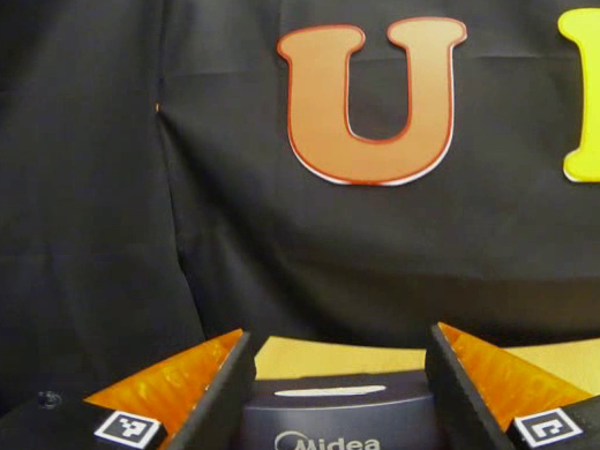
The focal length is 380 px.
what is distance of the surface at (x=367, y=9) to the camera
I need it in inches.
19.8 inches
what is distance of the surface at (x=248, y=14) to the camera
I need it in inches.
23.6 inches
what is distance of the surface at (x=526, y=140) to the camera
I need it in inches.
17.2 inches
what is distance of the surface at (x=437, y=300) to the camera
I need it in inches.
22.4 inches
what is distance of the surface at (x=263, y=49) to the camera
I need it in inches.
23.7 inches
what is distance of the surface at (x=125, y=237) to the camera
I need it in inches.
26.8 inches
